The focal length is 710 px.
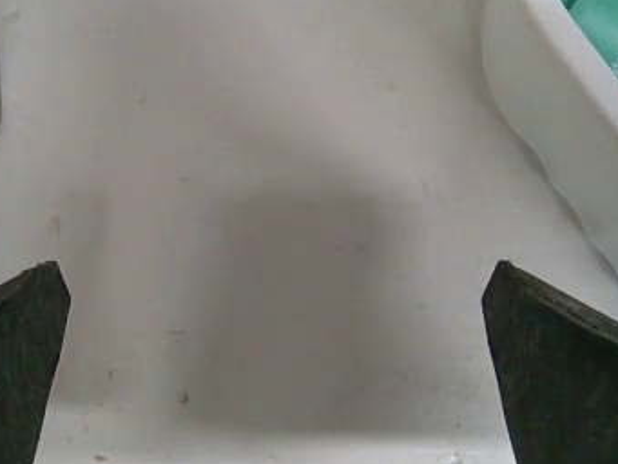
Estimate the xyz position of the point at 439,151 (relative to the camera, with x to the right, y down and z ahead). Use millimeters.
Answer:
(33, -21, 185)

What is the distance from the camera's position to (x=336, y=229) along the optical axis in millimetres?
182

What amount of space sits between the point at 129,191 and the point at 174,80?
0.03 m

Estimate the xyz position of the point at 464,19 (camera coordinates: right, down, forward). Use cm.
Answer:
(4.1, -5.7, 19.1)

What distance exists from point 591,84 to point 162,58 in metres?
0.11

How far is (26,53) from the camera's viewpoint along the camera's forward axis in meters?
0.19

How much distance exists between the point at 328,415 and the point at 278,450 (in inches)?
0.58

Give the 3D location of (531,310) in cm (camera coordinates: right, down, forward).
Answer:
(3.6, 1.3, 12.2)

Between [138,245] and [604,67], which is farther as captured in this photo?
[138,245]

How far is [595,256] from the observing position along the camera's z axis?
0.18m

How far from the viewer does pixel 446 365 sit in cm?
17.6

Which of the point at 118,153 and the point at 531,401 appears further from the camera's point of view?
the point at 118,153

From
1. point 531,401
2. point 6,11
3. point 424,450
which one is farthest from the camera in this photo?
point 6,11

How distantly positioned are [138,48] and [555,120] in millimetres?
109

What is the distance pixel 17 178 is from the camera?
0.18m

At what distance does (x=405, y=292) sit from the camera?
0.18 metres

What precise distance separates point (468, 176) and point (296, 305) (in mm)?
54

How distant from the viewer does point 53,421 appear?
6.80 inches

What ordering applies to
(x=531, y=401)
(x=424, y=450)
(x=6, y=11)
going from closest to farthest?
1. (x=531, y=401)
2. (x=424, y=450)
3. (x=6, y=11)

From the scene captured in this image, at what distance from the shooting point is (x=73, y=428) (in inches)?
6.79

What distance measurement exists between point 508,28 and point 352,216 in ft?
0.20

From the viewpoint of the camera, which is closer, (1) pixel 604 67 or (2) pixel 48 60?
(1) pixel 604 67

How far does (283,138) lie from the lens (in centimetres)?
18.6
